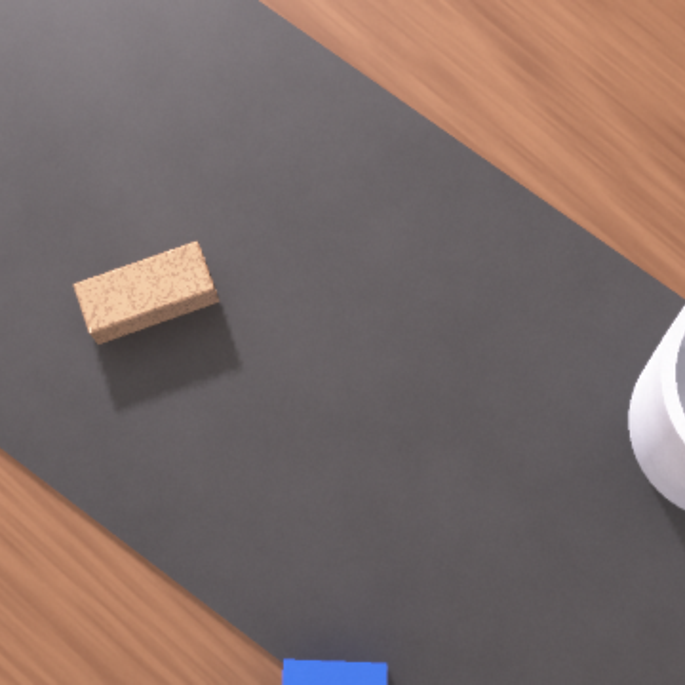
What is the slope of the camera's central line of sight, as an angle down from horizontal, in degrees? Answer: 77
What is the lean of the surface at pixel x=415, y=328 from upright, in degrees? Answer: 90
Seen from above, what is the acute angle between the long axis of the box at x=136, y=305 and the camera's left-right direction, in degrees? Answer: 20
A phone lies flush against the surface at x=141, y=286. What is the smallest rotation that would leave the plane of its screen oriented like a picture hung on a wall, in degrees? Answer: 90
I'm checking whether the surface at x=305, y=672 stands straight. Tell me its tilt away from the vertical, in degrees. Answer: 90
